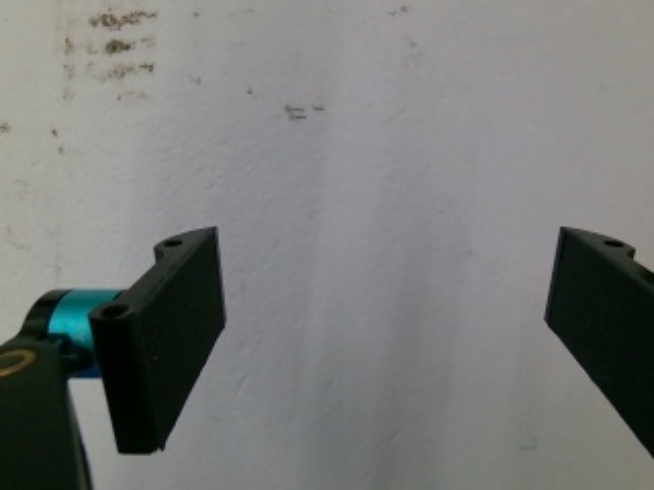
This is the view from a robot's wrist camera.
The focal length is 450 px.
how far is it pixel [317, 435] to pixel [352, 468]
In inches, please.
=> 0.8 in
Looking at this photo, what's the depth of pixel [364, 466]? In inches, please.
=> 7.1 in
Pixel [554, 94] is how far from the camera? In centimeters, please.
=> 17.3 cm
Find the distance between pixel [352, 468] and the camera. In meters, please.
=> 0.182 m
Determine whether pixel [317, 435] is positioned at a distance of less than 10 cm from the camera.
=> no
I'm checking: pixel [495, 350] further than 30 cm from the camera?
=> no
